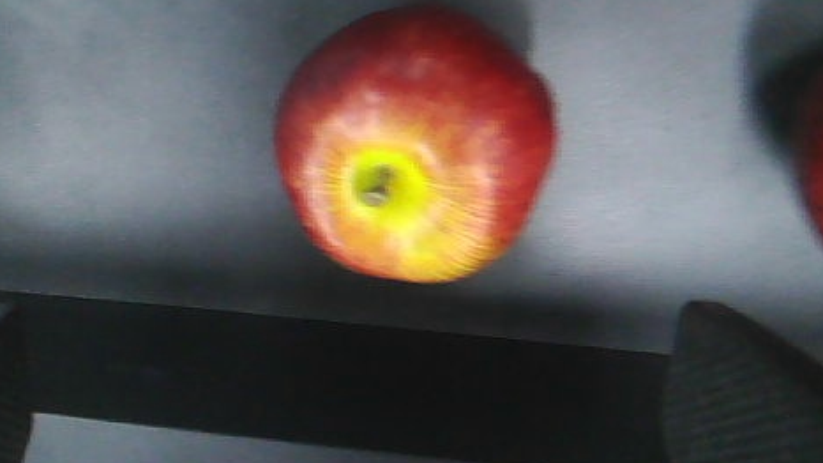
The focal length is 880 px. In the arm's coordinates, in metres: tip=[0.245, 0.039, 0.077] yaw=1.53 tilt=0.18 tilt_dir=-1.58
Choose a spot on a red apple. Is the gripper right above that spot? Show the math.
Red apple: at (415, 128)
Spot straight below the gripper: (418, 137)
Error right in the picture ≈ -0.001 m
Error up in the picture ≈ 0.002 m
Picture right, in the arm's axes = (cos(yaw), sin(yaw)) = (cos(1.53), sin(1.53)) = (0.041, 0.999)
Picture up, in the arm's axes = (-sin(yaw), cos(yaw)) = (-0.999, 0.041)
Move = error right × picture right + error up × picture up = -0.001 × (0.041, 0.999) + 0.002 × (-0.999, 0.041) = (-0.002, -0.001) m
New position = tip + move = (0.245, 0.039) + (-0.002, -0.001) = (0.243, 0.038) m
Distance to move = √((-0.002)² + (-0.001)²) = 0.002 m
Lined up (within 0.02 m)? 0.002 < 0.02, so yes
